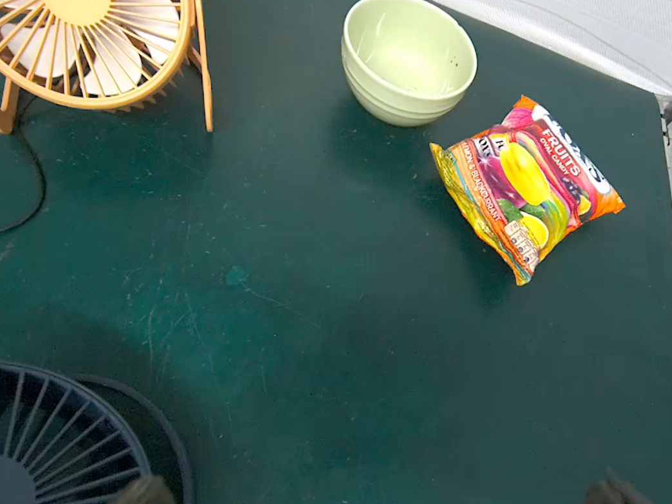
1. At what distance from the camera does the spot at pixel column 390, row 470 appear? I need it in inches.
The distance from the camera to the spot at pixel column 390, row 470 comes out to 11.0 inches.
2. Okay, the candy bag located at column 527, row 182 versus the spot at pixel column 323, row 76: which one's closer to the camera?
In this photo, of the candy bag located at column 527, row 182 and the spot at pixel column 323, row 76, the one closer to the camera is the candy bag located at column 527, row 182.
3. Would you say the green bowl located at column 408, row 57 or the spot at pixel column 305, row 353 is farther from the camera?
As for the green bowl located at column 408, row 57 and the spot at pixel column 305, row 353, the farther away is the green bowl located at column 408, row 57.
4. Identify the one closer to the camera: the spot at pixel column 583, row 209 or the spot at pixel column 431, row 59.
For the spot at pixel column 583, row 209 versus the spot at pixel column 431, row 59, closer to the camera is the spot at pixel column 583, row 209.
